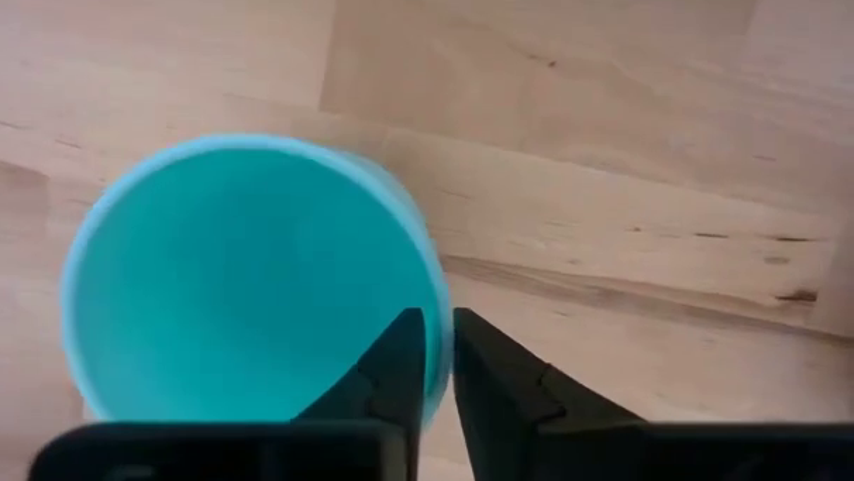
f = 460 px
Question: how far do I still have to push forward to be even with the cyan mug
Answer: 2.0in

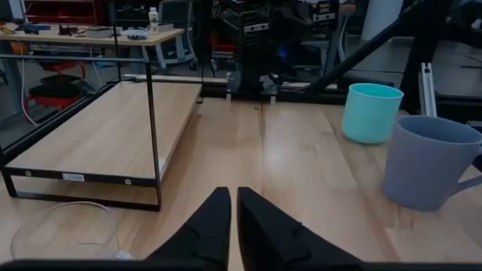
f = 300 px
Question: how far do I still have to push forward to be even with the cup located at <435, 148>
Answer: 9.0in

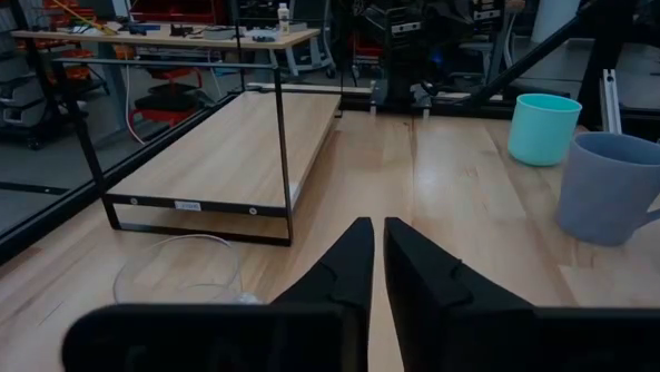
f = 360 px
Question: how far do I still have to push forward to be even with the cup located at <620, 170>
Answer: 9.0in

